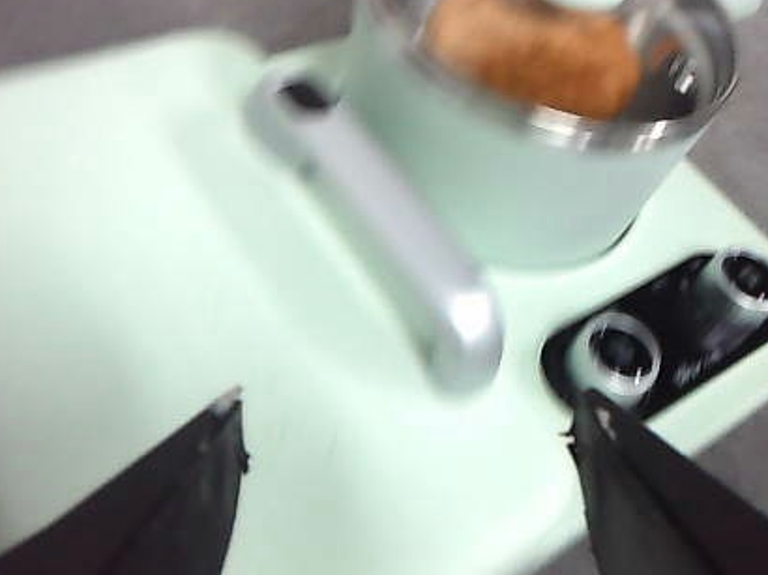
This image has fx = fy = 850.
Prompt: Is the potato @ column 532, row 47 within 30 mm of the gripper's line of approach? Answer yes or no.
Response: no

